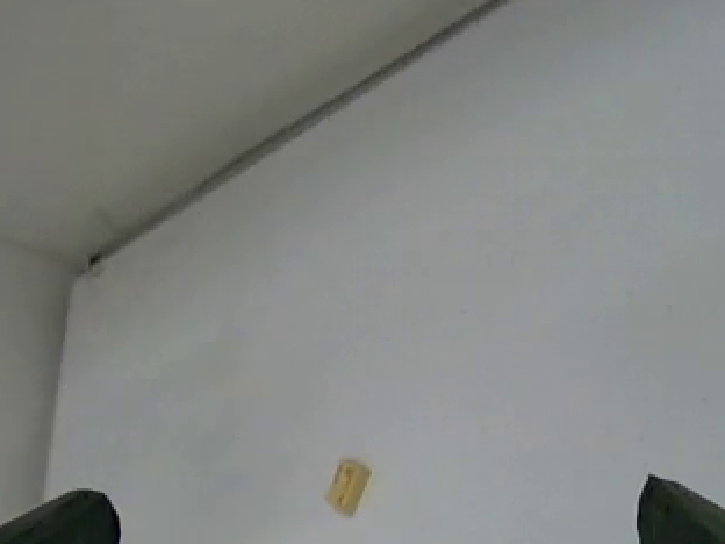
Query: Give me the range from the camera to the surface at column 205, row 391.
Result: The surface at column 205, row 391 sits about 81.5 cm away.
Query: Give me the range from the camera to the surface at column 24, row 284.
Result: The surface at column 24, row 284 sits about 107.7 cm away.
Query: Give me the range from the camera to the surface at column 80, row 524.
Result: The surface at column 80, row 524 sits about 13.2 cm away.
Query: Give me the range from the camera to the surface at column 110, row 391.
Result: The surface at column 110, row 391 sits about 93.7 cm away.
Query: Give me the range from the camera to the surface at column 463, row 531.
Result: The surface at column 463, row 531 sits about 55.7 cm away.
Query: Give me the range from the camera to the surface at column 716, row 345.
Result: The surface at column 716, row 345 sits about 48.3 cm away.
